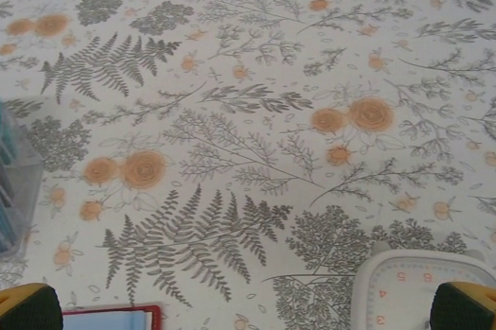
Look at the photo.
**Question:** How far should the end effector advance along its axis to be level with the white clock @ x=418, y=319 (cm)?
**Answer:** 9.6 cm

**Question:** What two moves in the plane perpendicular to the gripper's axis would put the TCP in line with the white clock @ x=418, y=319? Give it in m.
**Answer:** right 0.108 m; down 0.115 m

